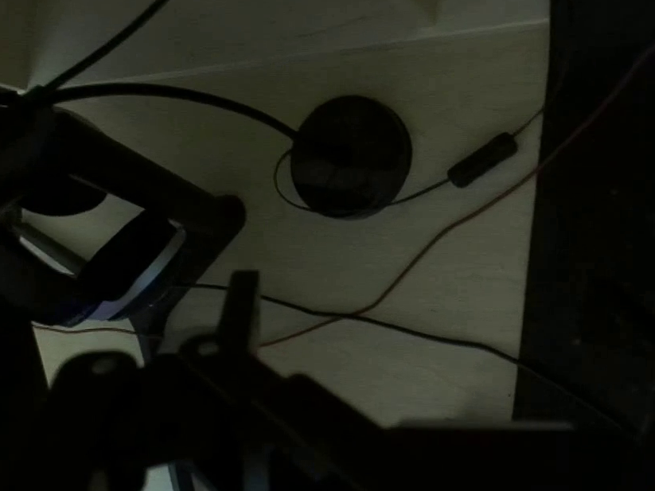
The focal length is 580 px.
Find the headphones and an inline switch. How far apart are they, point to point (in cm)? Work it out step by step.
Headphones: at (134, 256), depth ≈ 47.0 cm
Inline switch: at (481, 159), depth ≈ 48.3 cm
Difference across the image ≈ 29.3 cm
Depth difference = 48.3 - 47.0 = 1.3 cm
Total distance = √(difference across the image² + depth difference²) = √(29.3² + 1.3²) = 29.3 cm
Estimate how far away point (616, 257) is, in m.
0.443
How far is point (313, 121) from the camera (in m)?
0.563
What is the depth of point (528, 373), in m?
0.470
